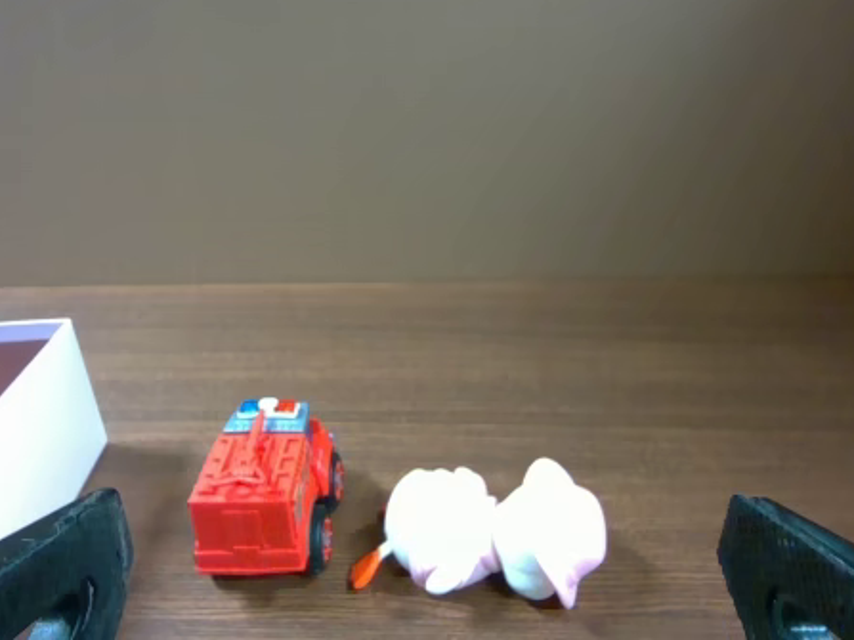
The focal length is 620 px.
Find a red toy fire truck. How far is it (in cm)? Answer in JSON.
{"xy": [264, 493], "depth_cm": 27.1}
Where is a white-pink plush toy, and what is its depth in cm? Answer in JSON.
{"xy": [495, 530], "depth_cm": 29.3}
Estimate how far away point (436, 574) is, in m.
0.280
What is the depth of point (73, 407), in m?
0.357
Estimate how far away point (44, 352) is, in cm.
33.2
